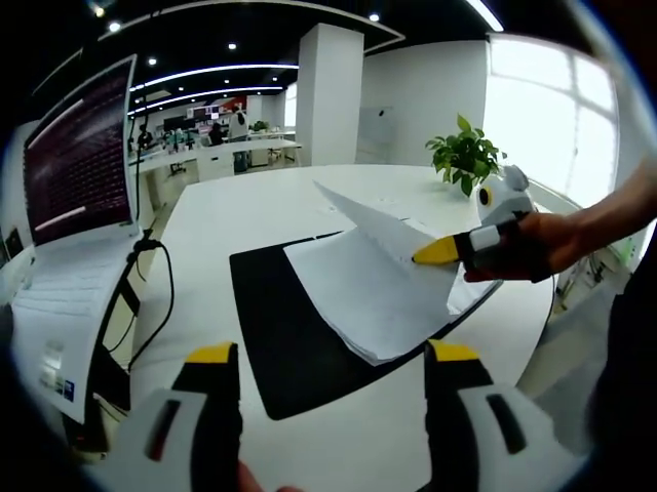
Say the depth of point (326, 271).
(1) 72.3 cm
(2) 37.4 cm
2
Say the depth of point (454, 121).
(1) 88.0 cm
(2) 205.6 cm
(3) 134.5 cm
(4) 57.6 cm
2
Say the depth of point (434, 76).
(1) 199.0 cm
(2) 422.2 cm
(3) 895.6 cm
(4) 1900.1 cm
1
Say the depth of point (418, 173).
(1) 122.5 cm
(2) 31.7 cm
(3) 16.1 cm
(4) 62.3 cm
1
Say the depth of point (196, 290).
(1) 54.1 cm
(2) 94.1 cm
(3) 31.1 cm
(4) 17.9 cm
3
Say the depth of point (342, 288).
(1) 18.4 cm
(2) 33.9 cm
2
